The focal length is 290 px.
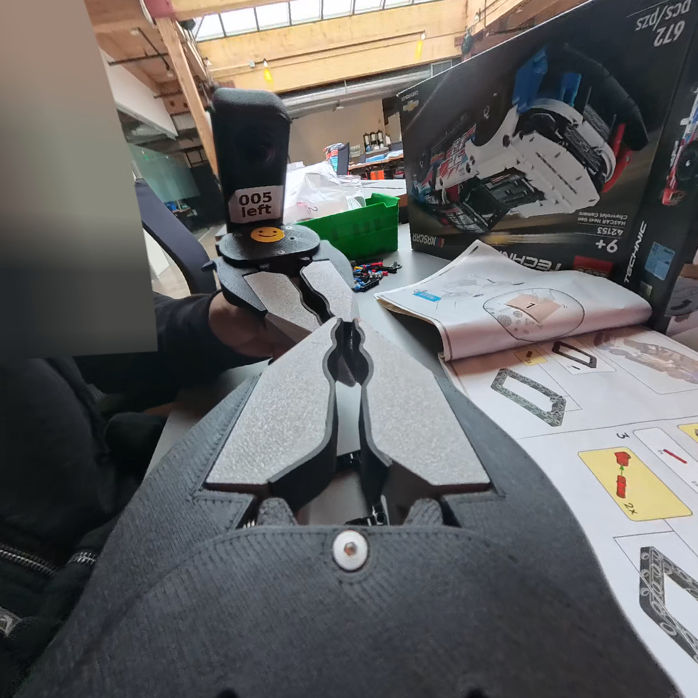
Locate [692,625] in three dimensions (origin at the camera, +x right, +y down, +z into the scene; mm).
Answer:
(140, 112, 119)

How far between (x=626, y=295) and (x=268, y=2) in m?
5.831

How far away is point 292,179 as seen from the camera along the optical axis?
2.244 feet

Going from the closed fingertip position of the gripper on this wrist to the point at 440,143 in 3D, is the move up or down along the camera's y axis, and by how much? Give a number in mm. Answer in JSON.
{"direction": "up", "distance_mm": 304}

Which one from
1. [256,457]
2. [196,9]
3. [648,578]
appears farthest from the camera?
[196,9]

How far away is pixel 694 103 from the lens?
20.9 centimetres

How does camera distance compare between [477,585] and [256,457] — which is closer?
[477,585]

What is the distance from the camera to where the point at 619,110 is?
0.258 metres

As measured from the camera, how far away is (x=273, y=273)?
19.3cm

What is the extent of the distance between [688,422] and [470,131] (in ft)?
1.337

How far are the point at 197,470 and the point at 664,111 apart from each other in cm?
39.7

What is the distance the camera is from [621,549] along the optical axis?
0.471 ft

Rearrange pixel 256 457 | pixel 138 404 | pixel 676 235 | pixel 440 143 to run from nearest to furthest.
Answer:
pixel 256 457, pixel 676 235, pixel 138 404, pixel 440 143

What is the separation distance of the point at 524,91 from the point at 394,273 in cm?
27.9

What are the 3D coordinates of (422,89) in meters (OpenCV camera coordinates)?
(0.111, -0.390, 0.440)

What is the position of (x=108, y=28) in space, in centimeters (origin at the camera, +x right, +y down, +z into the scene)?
(-274.8, -366.5, 334.6)

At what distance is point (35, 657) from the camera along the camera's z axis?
157 millimetres

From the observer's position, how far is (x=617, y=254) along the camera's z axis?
0.300m

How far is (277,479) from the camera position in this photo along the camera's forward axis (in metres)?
0.065

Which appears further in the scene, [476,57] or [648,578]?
[476,57]

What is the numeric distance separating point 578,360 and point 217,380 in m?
0.362

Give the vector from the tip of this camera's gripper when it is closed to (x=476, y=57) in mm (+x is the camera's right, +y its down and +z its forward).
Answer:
(153, -337, 200)

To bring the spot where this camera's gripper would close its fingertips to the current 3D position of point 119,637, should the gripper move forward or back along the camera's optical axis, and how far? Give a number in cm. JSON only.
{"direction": "back", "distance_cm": 11.2}

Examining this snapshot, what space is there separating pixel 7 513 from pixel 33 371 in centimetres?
10.1

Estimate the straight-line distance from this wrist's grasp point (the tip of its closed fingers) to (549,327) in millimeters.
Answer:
213

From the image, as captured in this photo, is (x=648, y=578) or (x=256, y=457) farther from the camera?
(x=648, y=578)

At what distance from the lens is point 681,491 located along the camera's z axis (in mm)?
159
